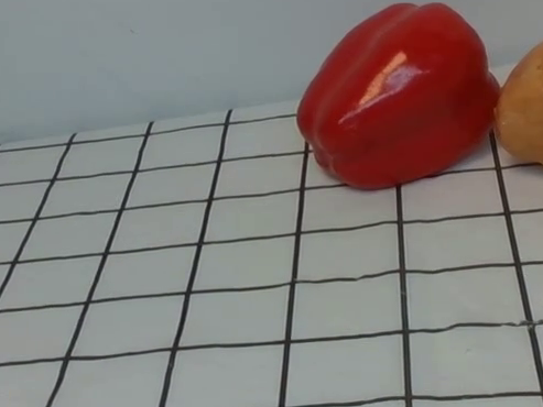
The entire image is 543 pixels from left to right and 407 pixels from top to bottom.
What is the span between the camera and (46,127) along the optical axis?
0.587m

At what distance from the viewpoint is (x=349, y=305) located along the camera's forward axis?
15.57 inches

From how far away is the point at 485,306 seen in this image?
0.383 meters

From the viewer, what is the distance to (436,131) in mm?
453

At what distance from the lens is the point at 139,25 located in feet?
1.823

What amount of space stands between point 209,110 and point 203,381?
9.35 inches

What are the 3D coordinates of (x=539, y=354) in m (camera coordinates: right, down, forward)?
(0.096, 0.054, 0.356)

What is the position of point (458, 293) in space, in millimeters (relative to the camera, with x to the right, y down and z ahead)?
(74, 35, 392)

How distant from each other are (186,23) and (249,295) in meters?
0.199

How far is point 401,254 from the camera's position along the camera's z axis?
1.380 ft

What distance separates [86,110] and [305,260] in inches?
8.33

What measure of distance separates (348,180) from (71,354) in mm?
151

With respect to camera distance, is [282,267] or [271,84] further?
[271,84]

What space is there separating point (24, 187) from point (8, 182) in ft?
0.043

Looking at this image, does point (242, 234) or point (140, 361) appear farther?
point (242, 234)

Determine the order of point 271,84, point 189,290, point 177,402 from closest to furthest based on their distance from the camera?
1. point 177,402
2. point 189,290
3. point 271,84

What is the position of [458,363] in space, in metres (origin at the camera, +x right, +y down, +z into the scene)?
(0.068, 0.058, 0.358)

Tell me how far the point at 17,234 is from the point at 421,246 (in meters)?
0.197

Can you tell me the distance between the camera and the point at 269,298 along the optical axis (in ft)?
1.339

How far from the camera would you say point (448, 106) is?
0.449 metres

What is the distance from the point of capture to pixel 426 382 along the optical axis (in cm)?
35.2

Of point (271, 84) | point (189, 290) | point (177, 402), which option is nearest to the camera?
point (177, 402)
